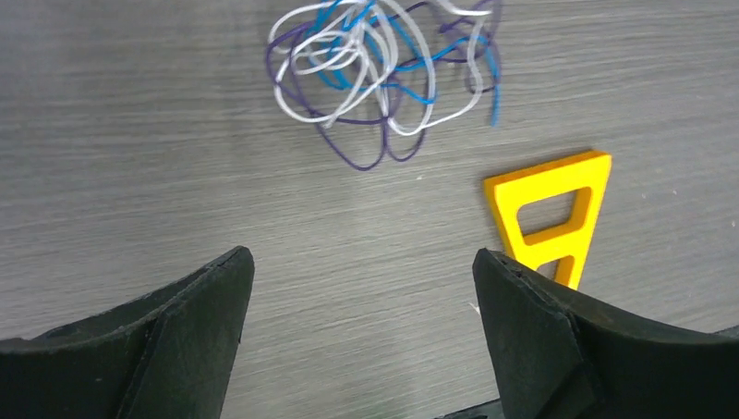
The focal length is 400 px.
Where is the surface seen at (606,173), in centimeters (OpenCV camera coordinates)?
(17.3, -2.6, 28.6)

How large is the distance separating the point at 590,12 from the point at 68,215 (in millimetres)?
338

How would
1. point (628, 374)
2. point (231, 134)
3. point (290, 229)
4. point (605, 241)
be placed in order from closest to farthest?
point (628, 374) → point (231, 134) → point (290, 229) → point (605, 241)

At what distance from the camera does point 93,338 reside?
0.068 metres

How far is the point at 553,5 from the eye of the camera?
9.81 inches

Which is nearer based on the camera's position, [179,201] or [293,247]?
[179,201]

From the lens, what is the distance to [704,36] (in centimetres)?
28.9

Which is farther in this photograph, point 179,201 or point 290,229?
point 290,229

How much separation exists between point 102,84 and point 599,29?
11.90 inches

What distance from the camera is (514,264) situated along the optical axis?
4.65 inches

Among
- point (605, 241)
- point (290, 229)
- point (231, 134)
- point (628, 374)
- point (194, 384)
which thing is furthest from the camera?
point (605, 241)

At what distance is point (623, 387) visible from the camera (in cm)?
6.3

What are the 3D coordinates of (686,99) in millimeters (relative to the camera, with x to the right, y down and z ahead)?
(249, -86, 304)

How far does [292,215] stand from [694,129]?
327mm

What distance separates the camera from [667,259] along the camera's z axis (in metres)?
0.359

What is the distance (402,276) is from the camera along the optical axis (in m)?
0.286

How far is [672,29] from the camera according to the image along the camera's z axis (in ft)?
0.915

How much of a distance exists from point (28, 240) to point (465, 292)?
276mm

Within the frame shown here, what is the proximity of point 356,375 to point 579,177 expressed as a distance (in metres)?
0.220

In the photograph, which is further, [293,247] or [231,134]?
[293,247]

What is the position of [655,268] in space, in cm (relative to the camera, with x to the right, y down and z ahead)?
(26.3, 5.4, 36.0)

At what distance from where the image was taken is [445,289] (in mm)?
301

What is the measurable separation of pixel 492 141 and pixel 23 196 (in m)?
0.272
